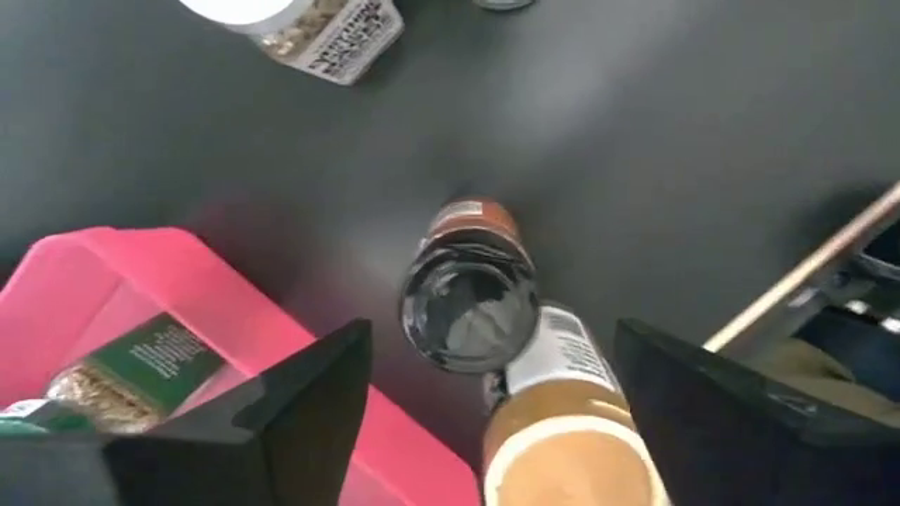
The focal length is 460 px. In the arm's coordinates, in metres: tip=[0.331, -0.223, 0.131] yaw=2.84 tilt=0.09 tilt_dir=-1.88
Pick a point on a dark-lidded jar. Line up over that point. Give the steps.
Dark-lidded jar: pixel (470, 304)
Spot straight below the gripper: (487, 296)
Error right in the image ≈ -0.005 m
Error up in the image ≈ -0.003 m
Image right, in the arm's axes = (cos(yaw), sin(yaw)) = (cos(2.84), sin(2.84)) = (-0.955, 0.297)
Image up, in the arm's axes = (-sin(yaw), cos(yaw)) = (-0.297, -0.955)
Move = error right * image right + error up * image up = -0.005 * (-0.955, 0.297) + (-0.003) * (-0.297, -0.955) = (0.006, 0.001) m
Goal = tip + move = (0.331, -0.223) + (0.006, 0.001) = (0.337, -0.222) m
Length of the move = sqrt(0.006^2 + 0.001^2) = 0.006 m
Lined up before moving (within 0.02 m)? 0.006 < 0.02, so yes
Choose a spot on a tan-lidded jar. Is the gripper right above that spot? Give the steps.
Tan-lidded jar: pixel (570, 450)
Spot straight below the gripper: (487, 296)
Error right in the image ≈ 0.026 m
Error up in the image ≈ -0.049 m
Image right, in the arm's axes = (cos(yaw), sin(yaw)) = (cos(2.84), sin(2.84)) = (-0.955, 0.297)
Image up, in the arm's axes = (-sin(yaw), cos(yaw)) = (-0.297, -0.955)
Move = error right * image right + error up * image up = 0.026 * (-0.955, 0.297) + (-0.049) * (-0.297, -0.955) = (-0.010, 0.055) m
Goal = tip + move = (0.331, -0.223) + (-0.010, 0.055) = (0.321, -0.168) m
Length of the move = sqrt((-0.010)^2 + 0.055^2) = 0.056 m
Lined up (within 0.02 m)? 0.056 >= 0.02, so no
